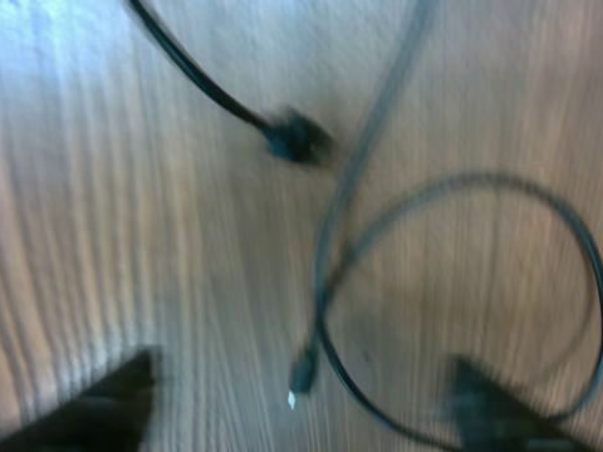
The lateral offset of the small plug at pixel (x=303, y=369) from the gripper fingertips is 0.2cm to the left.
The remaining forward travel before the fingers are even with the small plug at pixel (x=303, y=369) is 6.4cm.
